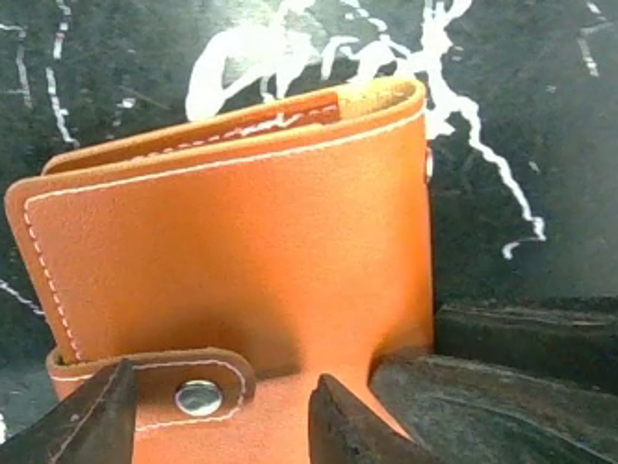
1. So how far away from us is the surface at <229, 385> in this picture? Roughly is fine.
0.15 meters
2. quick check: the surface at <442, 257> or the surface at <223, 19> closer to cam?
the surface at <223, 19>
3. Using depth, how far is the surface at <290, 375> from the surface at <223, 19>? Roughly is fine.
0.07 meters
